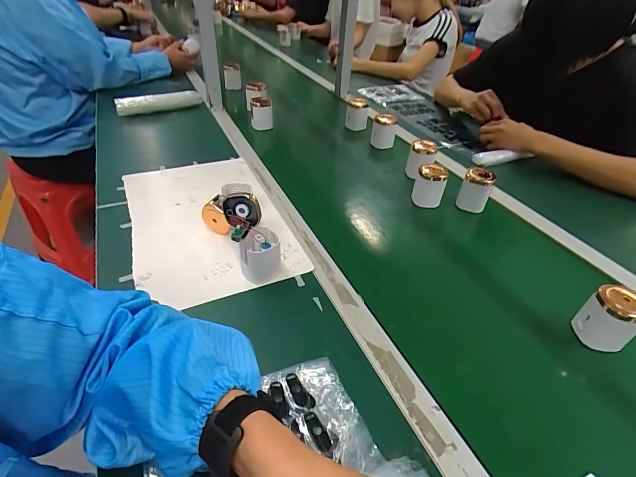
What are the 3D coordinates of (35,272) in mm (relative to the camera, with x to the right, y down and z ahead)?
(-225, 27, 280)

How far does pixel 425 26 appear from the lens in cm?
136.9

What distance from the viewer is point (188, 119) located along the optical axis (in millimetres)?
946

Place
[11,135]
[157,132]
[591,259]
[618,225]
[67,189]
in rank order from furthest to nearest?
1. [67,189]
2. [11,135]
3. [157,132]
4. [618,225]
5. [591,259]

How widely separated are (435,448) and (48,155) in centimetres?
141.9

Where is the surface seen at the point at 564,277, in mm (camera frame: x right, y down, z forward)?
(447, 70, 637)

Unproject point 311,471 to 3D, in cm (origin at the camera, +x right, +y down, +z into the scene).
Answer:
(-0.3, 12.9, 19.4)

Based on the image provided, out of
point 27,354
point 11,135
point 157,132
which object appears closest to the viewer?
point 27,354

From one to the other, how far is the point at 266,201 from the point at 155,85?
791 mm

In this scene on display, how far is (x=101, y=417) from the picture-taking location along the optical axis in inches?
11.35

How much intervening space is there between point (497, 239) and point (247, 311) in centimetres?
49.9

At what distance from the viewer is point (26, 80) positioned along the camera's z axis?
3.546 feet

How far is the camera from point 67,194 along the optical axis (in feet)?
4.184

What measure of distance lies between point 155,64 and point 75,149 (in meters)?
0.426

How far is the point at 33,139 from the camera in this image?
3.740ft

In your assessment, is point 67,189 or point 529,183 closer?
point 529,183

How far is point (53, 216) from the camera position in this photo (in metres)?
1.328

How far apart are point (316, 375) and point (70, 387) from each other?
9.19 inches

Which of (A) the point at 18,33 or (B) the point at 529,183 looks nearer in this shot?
(B) the point at 529,183

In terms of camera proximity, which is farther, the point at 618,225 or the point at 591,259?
the point at 618,225

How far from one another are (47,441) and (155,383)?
0.140 metres

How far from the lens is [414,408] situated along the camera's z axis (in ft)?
1.275

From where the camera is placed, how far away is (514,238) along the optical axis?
68.0 centimetres
